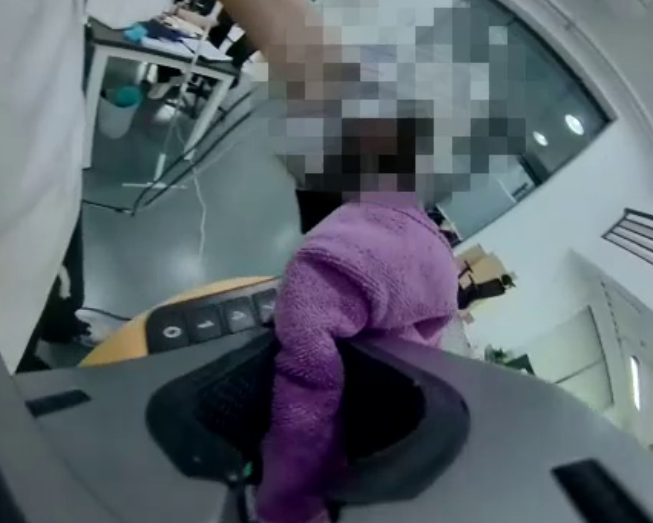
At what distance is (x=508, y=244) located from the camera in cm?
354.4

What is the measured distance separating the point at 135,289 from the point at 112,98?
1.254 meters

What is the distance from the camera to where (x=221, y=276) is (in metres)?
1.268

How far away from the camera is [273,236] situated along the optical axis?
171.6 cm

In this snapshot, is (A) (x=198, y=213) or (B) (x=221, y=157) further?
(B) (x=221, y=157)

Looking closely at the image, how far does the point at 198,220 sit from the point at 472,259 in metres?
4.246

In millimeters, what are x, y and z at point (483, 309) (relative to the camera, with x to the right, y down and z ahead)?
(2992, 1002, 4061)

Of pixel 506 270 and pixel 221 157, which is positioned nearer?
pixel 221 157

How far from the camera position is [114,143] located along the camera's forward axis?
3.341ft

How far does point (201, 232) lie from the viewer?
4.216 feet

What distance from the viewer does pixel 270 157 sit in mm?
2162

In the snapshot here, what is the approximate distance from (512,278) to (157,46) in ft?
17.382

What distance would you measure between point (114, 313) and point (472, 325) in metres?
5.227

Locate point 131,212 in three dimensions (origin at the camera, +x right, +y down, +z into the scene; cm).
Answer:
(-105.9, -22.3, 99.5)

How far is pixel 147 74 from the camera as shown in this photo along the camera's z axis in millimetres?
1377

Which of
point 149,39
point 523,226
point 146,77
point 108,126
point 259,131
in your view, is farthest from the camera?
point 523,226

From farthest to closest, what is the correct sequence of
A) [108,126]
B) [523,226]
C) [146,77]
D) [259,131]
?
1. [523,226]
2. [259,131]
3. [146,77]
4. [108,126]

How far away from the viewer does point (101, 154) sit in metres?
0.939

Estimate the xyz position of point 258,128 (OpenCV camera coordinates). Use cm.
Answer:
(-77.2, -148.8, 225.0)

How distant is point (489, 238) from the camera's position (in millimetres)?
3670

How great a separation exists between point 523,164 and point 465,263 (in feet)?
6.678

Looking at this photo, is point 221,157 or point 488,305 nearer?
point 221,157

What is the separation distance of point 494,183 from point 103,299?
5.019 m
